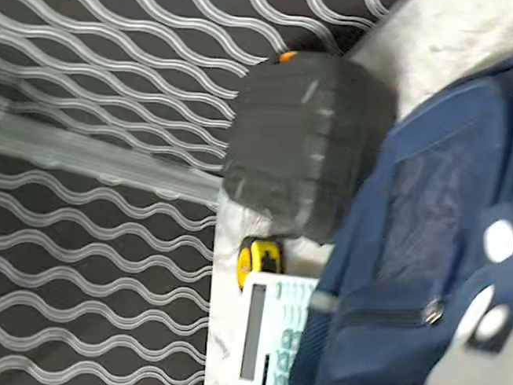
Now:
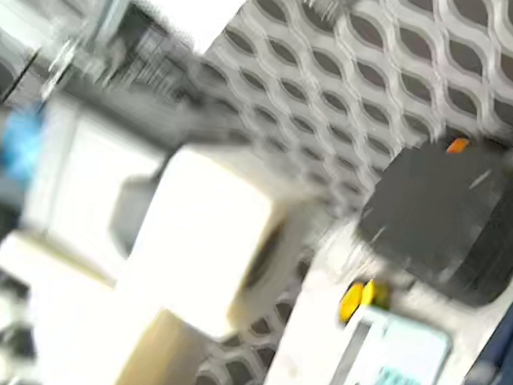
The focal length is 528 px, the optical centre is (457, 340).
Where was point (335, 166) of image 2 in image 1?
[194, 112]
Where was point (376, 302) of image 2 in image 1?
[268, 260]
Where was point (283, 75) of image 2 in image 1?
[78, 30]
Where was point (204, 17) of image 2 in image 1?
out of view
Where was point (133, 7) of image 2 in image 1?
out of view
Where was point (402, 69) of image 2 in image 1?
out of view
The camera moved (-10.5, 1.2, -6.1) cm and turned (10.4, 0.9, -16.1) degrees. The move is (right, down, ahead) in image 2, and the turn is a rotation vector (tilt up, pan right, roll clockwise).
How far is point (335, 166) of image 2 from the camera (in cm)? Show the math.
In image 1: (194, 112)
Lens distortion: small, but non-square pixels can throw off triangulation
Depth ≈ 80.2 cm
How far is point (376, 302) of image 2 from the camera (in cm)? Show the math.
In image 1: (268, 260)
Lens distortion: small, but non-square pixels can throw off triangulation
Depth ≈ 67.3 cm
